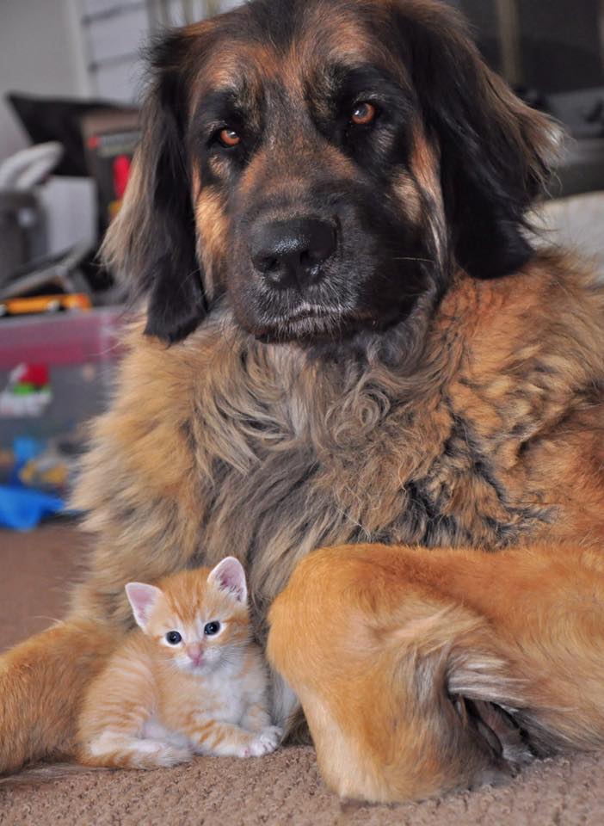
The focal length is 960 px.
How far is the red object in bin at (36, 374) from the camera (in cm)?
349.6
